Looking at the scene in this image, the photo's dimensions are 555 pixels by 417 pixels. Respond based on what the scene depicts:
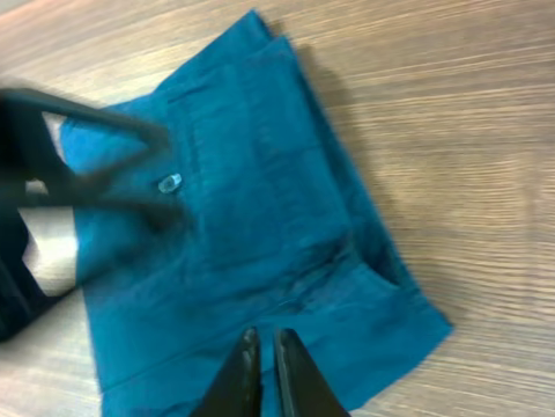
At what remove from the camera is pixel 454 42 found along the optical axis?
262 mm

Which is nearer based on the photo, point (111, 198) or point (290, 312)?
point (111, 198)

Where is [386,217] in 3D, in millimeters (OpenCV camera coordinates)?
(75, 6, 257)

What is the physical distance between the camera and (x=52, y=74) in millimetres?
451

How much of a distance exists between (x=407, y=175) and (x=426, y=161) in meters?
0.01

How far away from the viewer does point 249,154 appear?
0.962ft

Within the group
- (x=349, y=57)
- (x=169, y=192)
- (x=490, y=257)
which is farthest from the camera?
(x=169, y=192)

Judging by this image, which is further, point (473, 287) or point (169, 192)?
point (169, 192)

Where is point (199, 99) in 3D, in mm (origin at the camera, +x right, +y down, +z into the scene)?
(-68, -95, 324)

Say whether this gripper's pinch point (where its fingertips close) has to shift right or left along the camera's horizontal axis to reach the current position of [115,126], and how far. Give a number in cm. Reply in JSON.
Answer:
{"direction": "left", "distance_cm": 8.2}

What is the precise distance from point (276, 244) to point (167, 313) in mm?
109

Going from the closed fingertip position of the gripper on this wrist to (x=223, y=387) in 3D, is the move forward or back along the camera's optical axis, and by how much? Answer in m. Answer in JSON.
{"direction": "back", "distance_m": 0.032}

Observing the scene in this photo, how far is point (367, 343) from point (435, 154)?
0.13m

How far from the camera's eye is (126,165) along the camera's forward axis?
21.0 cm

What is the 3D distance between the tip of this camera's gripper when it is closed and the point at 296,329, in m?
0.17

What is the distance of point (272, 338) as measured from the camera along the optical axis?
10.30 inches

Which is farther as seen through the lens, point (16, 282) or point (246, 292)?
point (246, 292)

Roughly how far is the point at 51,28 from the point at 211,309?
0.43m

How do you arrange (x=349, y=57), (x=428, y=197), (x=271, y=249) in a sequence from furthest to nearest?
(x=349, y=57) > (x=271, y=249) > (x=428, y=197)

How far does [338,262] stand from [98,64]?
1.163 feet

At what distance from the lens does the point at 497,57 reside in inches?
9.79

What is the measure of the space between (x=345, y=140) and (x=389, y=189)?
5.0 centimetres

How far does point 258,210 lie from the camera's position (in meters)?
0.28

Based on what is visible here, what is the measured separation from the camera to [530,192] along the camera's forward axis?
0.23 metres

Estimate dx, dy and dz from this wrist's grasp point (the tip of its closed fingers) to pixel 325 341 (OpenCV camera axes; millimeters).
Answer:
(32, 52, 150)

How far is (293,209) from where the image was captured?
0.887ft

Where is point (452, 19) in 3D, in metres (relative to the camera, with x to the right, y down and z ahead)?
(0.125, -0.135, 0.266)
